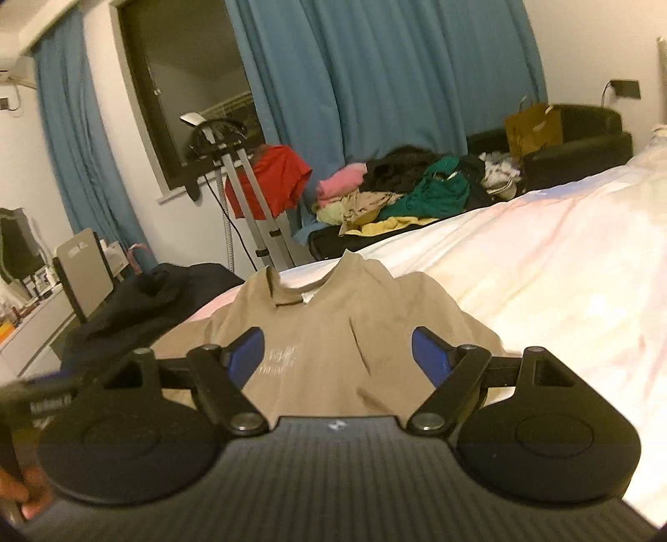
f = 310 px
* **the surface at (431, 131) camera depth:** 143.2 cm
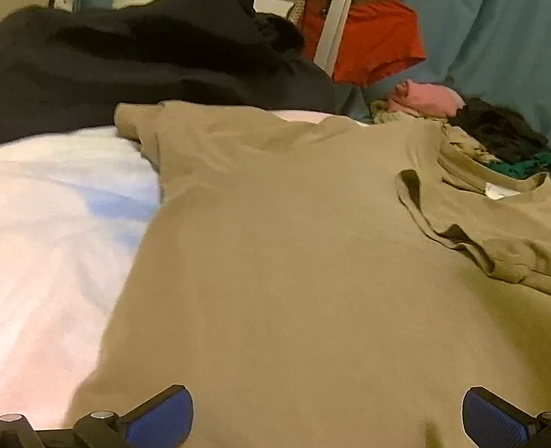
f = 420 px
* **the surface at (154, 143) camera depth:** 31.2 cm
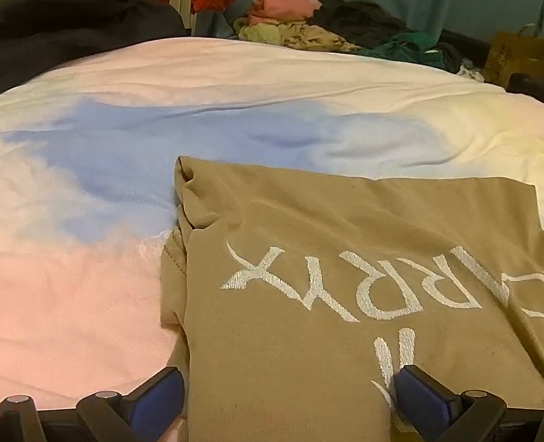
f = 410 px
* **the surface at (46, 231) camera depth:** 22.0 cm
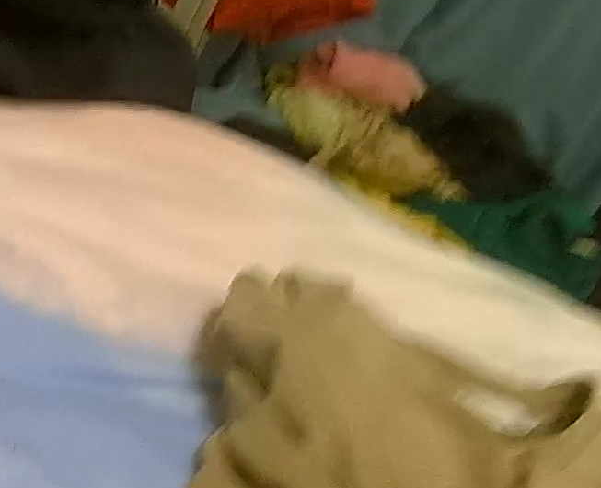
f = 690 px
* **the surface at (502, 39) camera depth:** 142.7 cm
